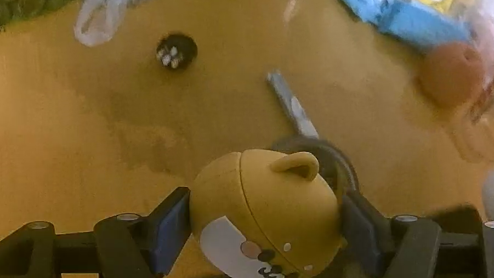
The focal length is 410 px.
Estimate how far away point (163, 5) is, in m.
0.451
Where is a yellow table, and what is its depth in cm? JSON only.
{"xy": [25, 123], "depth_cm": 32.8}
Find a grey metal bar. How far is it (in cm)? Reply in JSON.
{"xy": [291, 103], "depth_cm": 39.7}
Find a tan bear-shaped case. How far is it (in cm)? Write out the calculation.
Position in the image: (266, 222)
Opposite edges: (191, 226), (340, 214)
Size in pixels = sqrt((340 - 191)^2 + (226 - 214)^2) = 149 px
Real size ≈ 4.8 cm
Distance from the camera = focal length * real size / size in pixels = 410 * 4.8 / 149 = 13.2 cm
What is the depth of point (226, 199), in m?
0.123
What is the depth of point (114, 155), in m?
0.334
